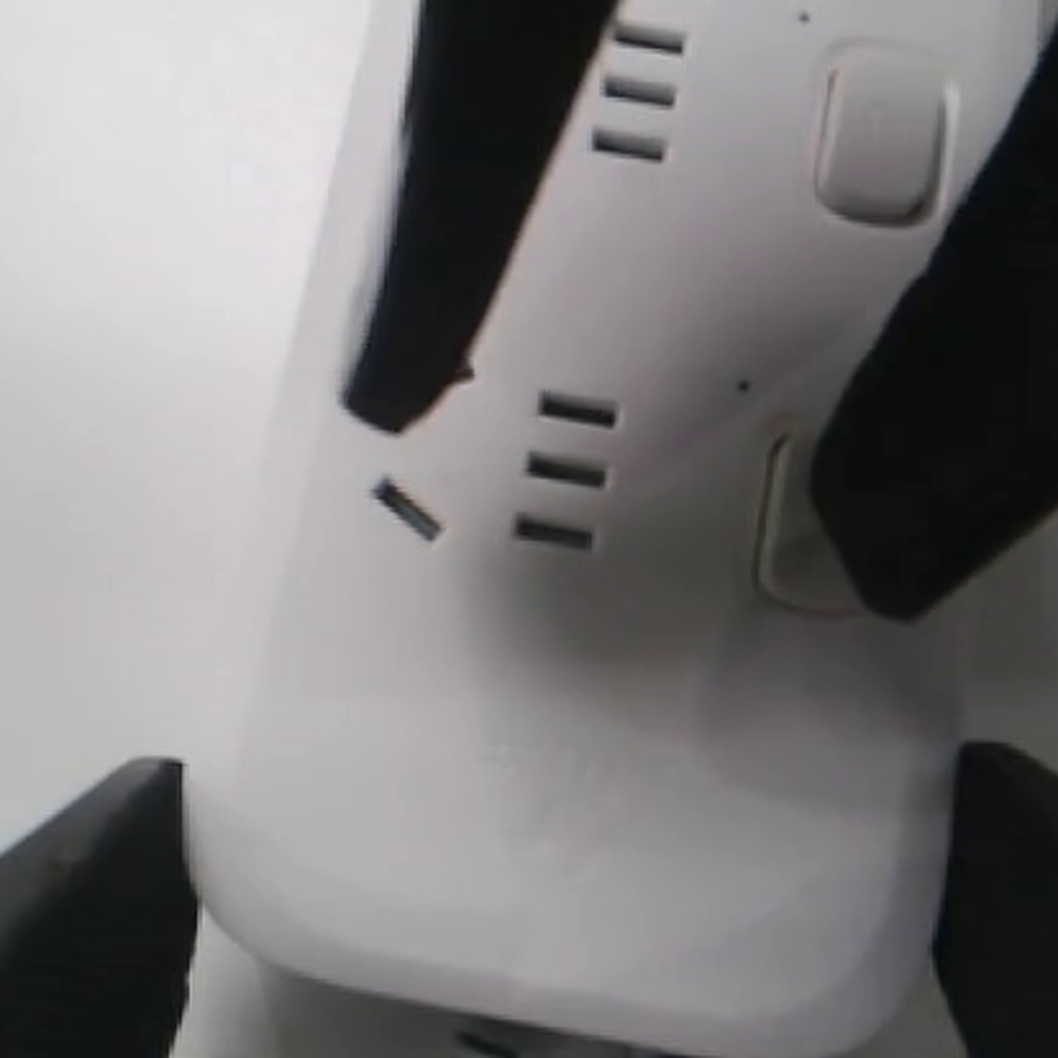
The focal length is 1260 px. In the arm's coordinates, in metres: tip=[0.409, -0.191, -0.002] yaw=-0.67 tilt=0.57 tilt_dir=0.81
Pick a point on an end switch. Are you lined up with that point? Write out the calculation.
End switch: at (772, 526)
Spot straight below the gripper: (571, 893)
Gap right in the image ≈ 0.017 m
Gap up in the image ≈ 0.033 m
Image right, in the arm's axes = (cos(yaw), sin(yaw)) = (cos(-0.67), sin(-0.67)) = (0.784, -0.621)
Image up, in the arm's axes = (-sin(yaw), cos(yaw)) = (0.621, 0.784)
Move = gap right · image right + gap up · image up = 0.017 · (0.784, -0.621) + 0.033 · (0.621, 0.784) = (0.034, 0.015) m
New position = tip + move = (0.409, -0.191) + (0.034, 0.015) = (0.443, -0.176) m
Length of the move = √(0.034² + 0.015²) = 0.037 m
Lined up (within 0.02 m)? 0.037 ≥ 0.02, so no
